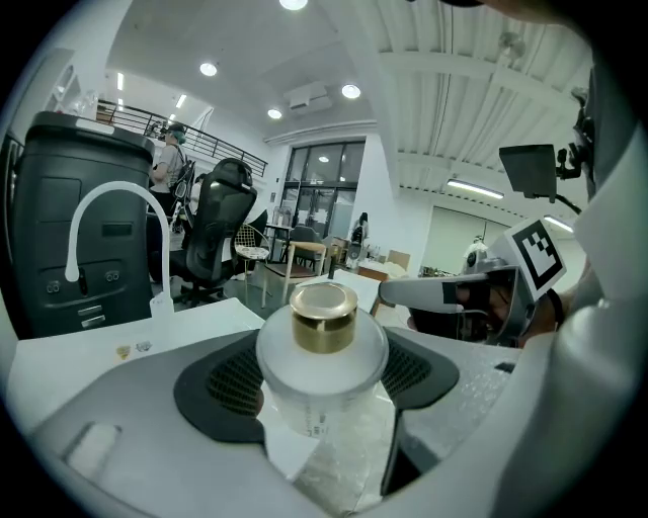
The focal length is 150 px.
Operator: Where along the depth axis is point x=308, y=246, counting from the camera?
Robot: Roughly 1.10 m
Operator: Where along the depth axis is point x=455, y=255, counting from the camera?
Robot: Roughly 3.59 m
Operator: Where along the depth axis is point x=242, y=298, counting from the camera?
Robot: Roughly 1.41 m
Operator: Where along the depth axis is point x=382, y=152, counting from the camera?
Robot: Roughly 4.13 m
